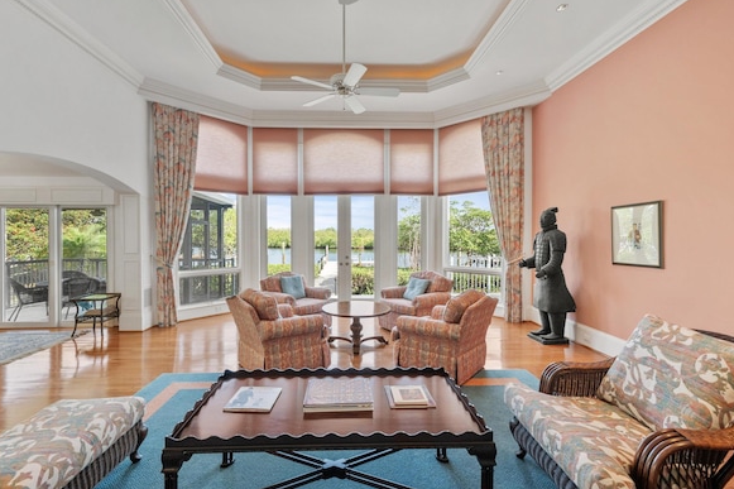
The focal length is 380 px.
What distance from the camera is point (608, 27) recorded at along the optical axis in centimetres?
423

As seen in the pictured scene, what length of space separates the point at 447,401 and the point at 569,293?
11.6 feet

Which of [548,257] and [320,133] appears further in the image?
[320,133]

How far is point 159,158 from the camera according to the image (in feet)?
18.4

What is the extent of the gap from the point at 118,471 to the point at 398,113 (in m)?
6.18

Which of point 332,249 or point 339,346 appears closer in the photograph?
point 339,346

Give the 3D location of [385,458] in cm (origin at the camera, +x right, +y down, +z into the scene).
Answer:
(12, 134, 233)

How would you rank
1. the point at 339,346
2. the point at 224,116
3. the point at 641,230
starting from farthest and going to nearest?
the point at 224,116 > the point at 339,346 > the point at 641,230

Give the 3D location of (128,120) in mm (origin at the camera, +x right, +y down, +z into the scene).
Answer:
(-3290, -1699, 5101)

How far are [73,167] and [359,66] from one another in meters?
3.51

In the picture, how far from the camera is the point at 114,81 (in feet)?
15.7

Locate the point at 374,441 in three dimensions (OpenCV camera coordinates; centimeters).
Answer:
(3, 87, 164)

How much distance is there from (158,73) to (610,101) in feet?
18.9

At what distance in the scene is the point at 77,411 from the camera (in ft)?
6.48

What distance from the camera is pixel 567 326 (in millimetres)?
5266

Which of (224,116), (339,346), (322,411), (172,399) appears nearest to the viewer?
(322,411)

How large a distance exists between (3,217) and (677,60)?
8735mm

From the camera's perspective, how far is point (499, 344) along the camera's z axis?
4907mm

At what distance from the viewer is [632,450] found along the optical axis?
63.9 inches

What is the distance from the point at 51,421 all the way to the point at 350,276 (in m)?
5.26

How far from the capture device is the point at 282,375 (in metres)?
2.35

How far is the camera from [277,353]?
3444 mm
